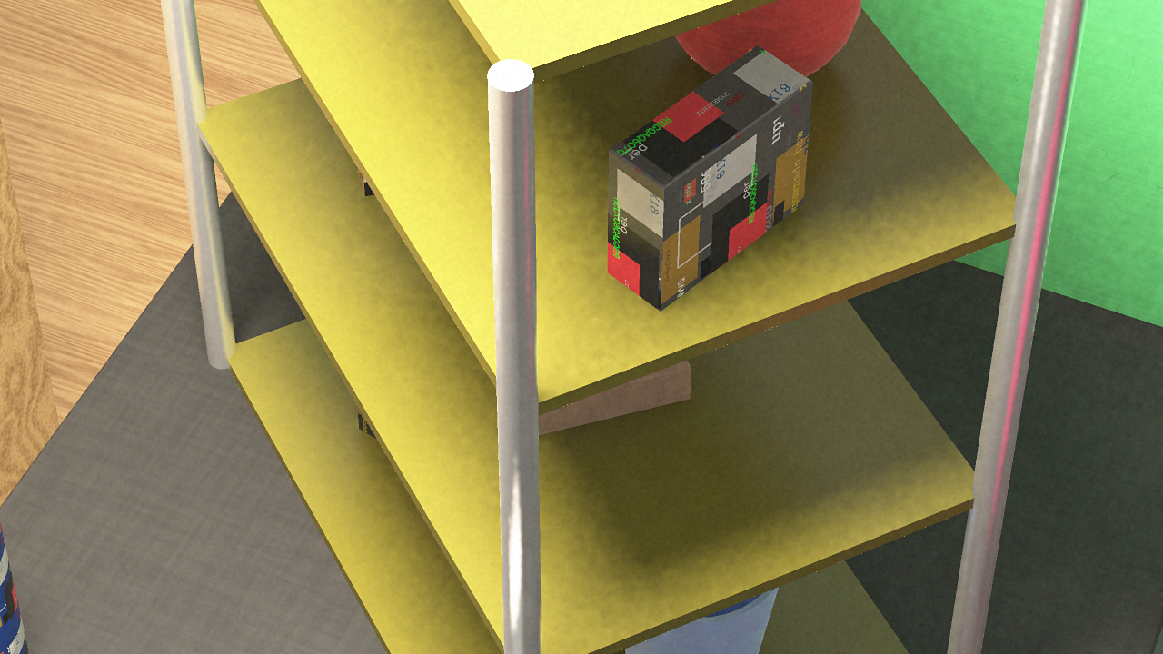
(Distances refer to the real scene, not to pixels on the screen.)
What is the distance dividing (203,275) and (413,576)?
19.7cm

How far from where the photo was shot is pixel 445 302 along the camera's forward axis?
125.1 cm

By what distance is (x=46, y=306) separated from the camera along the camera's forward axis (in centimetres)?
289.5

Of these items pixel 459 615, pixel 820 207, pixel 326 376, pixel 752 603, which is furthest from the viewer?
pixel 326 376

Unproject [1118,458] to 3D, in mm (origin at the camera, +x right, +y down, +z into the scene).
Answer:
(285, 70, 1662)

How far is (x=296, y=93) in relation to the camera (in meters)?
1.579

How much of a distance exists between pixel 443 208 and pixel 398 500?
38.2 centimetres

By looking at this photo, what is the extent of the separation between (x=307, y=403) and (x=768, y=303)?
0.488 metres

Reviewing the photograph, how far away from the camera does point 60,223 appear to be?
9.729 feet

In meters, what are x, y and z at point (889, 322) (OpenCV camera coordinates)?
(0.169, -0.003, 1.727)

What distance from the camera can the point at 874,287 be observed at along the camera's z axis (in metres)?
1.259

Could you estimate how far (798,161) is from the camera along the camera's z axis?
1.256 metres

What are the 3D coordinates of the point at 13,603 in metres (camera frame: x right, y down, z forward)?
(-0.275, 0.134, 1.519)

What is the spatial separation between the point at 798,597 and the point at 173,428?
0.348m

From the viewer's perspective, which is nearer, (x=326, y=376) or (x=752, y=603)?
(x=752, y=603)

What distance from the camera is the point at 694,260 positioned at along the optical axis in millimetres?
1238

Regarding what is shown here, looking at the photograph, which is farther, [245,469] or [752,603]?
[245,469]

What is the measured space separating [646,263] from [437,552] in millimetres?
419

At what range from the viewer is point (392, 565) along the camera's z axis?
1605mm

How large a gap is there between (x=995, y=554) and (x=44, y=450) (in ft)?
1.732

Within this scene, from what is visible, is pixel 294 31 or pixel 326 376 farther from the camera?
pixel 326 376

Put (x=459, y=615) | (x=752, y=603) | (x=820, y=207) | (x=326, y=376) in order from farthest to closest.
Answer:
(x=326, y=376) → (x=459, y=615) → (x=752, y=603) → (x=820, y=207)

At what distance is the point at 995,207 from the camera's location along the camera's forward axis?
1280mm
